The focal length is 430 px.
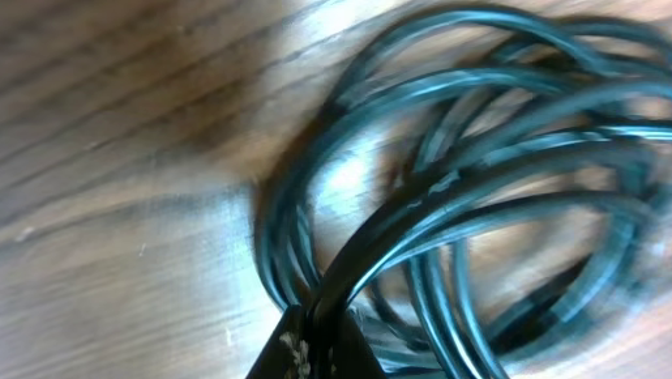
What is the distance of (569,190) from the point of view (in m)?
0.129

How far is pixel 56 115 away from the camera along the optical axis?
84 mm

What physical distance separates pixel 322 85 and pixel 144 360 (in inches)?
3.95

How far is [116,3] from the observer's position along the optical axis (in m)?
0.076

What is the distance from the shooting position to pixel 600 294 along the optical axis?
16.2 centimetres

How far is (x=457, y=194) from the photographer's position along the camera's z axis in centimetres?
10.4

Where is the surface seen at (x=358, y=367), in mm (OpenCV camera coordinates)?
(3, 28, 66)

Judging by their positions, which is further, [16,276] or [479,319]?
[479,319]

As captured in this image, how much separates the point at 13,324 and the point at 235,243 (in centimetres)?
6.2

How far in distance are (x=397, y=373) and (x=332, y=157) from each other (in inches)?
3.28

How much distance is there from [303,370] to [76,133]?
2.61 inches

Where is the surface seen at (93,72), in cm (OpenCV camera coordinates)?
(-4.8, -2.3, 8.1)

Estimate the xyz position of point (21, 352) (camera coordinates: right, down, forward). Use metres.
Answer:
(-0.088, 0.045, 0.116)

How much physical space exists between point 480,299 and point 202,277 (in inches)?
3.78

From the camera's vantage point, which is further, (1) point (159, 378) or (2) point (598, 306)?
(2) point (598, 306)

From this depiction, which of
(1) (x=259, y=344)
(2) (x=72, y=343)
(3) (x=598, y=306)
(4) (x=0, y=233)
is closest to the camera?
(4) (x=0, y=233)

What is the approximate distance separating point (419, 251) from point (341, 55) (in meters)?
0.053

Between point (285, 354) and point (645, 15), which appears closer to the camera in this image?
point (285, 354)

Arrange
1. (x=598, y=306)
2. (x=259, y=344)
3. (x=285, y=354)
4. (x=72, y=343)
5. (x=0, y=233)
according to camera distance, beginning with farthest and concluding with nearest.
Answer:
(x=598, y=306), (x=259, y=344), (x=72, y=343), (x=0, y=233), (x=285, y=354)

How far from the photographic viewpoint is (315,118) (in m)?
0.098

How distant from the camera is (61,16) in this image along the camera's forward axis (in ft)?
0.244

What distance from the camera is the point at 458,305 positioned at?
5.31 inches

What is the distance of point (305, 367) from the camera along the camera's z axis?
0.247ft
